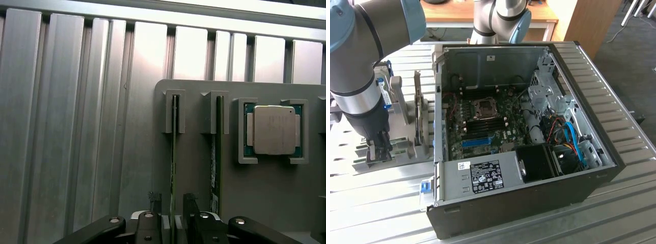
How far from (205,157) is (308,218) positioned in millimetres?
116

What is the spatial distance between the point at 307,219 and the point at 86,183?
0.690 feet

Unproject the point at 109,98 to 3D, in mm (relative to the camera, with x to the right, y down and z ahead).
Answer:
(-49, -24, 188)

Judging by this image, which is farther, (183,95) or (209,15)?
(209,15)

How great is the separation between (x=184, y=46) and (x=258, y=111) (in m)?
0.09

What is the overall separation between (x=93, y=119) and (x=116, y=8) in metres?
0.11

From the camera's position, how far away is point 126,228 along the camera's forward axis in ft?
0.30

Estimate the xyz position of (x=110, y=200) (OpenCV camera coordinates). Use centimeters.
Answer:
(-4.8, 7.0, 18.4)

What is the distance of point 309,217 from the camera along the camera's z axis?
188 millimetres

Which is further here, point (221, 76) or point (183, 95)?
point (221, 76)

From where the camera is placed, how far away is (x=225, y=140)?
0.600 ft

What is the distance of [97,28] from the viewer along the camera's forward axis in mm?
190

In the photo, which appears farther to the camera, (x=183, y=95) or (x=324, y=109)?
(x=324, y=109)

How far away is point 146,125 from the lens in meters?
0.19

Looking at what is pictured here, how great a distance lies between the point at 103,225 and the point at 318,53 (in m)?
0.25

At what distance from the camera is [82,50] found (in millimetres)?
189

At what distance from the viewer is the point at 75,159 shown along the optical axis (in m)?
0.18

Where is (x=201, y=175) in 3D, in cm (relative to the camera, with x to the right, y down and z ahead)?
(3.5, 4.6, 18.2)

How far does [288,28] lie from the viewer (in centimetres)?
20.2

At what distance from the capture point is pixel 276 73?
197 millimetres

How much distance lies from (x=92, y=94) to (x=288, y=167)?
19.7cm
